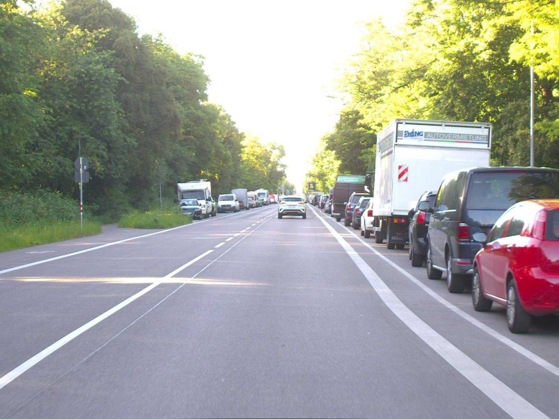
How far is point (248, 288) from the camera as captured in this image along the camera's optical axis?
19285mm

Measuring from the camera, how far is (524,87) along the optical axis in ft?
155

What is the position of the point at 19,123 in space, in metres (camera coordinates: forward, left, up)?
(56.32, 12.26, 4.04)

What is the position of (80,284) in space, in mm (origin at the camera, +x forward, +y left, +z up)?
(20329, 3376, -1258)

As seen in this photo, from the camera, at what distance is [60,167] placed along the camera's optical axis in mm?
68708

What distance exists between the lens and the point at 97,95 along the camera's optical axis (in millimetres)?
72832

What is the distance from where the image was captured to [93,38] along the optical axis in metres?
68.6

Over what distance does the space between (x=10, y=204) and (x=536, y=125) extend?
26.0m

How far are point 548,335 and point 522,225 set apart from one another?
151 centimetres

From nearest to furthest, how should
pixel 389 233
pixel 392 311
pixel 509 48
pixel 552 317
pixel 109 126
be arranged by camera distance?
pixel 552 317 < pixel 392 311 < pixel 389 233 < pixel 509 48 < pixel 109 126

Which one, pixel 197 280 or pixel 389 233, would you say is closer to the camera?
pixel 197 280

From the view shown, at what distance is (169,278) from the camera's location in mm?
20908

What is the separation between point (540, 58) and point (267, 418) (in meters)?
34.3

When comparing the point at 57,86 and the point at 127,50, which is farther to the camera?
the point at 127,50

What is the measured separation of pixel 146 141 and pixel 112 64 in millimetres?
5236

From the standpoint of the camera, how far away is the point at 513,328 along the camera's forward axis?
14052mm

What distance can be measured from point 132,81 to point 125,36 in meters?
3.01

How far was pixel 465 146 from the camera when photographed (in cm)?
3143

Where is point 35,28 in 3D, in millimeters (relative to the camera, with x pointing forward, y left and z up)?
(58215, 11877, 8799)

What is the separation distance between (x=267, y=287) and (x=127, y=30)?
6071cm

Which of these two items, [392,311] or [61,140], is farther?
[61,140]

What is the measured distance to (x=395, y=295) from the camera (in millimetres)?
18541

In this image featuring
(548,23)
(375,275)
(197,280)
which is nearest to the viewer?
(197,280)
